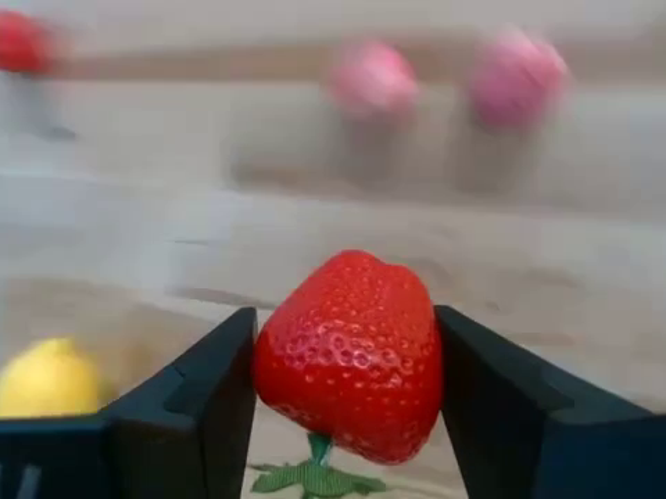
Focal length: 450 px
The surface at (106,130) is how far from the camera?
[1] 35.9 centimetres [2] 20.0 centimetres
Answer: 2
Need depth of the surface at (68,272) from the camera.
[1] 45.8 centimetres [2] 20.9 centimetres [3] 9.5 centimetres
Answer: 2
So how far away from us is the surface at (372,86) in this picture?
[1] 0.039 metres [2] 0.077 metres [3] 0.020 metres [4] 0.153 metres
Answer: 4
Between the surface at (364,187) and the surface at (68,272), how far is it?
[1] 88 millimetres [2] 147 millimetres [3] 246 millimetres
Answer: 2
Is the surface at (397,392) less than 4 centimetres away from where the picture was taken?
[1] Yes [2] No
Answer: 2
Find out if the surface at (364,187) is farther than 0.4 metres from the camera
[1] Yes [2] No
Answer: 2
